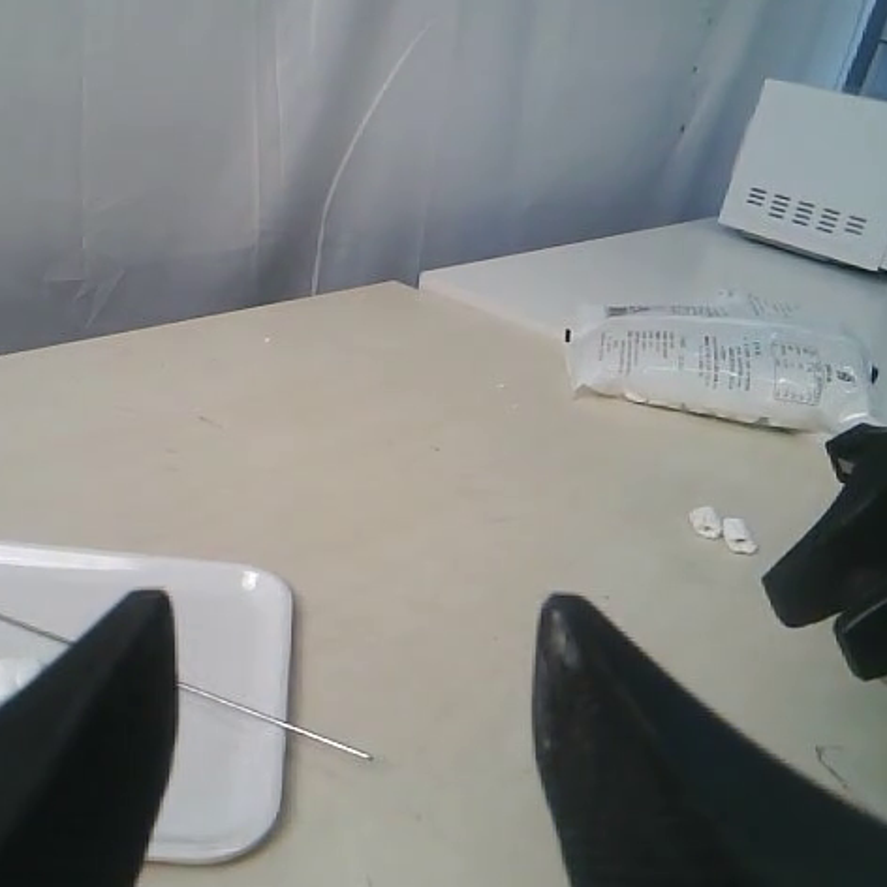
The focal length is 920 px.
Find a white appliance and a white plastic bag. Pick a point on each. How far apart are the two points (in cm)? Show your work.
White appliance: pixel (839, 179), depth ≈ 144.6 cm
White plastic bag: pixel (735, 356), depth ≈ 85.1 cm
Difference in the image plane ≈ 50.6 cm
Depth difference = 144.6 - 85.1 = 59.5 cm
Total distance = √(difference in the image plane² + depth difference²) = √(50.6² + 59.5²) = 78.1 cm
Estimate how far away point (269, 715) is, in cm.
43.6
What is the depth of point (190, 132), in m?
0.949
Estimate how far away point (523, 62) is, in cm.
131.9
